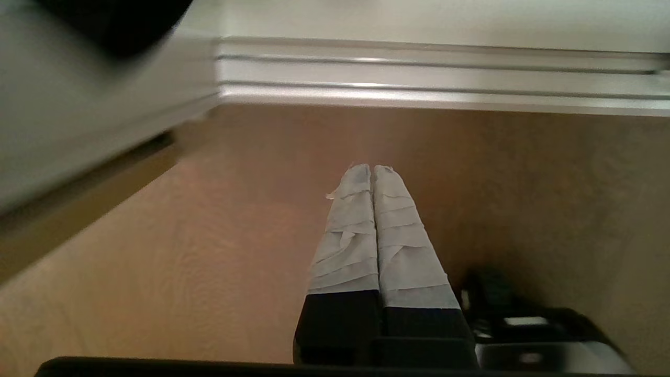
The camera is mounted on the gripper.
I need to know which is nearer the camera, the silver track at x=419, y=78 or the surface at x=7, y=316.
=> the silver track at x=419, y=78
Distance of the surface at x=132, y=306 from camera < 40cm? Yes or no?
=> no
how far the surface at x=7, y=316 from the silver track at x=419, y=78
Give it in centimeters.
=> 113.5cm
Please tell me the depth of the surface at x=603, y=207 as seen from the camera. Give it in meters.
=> 0.766m
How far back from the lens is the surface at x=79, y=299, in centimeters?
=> 82.6cm
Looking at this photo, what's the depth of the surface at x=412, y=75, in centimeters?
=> 58.1cm
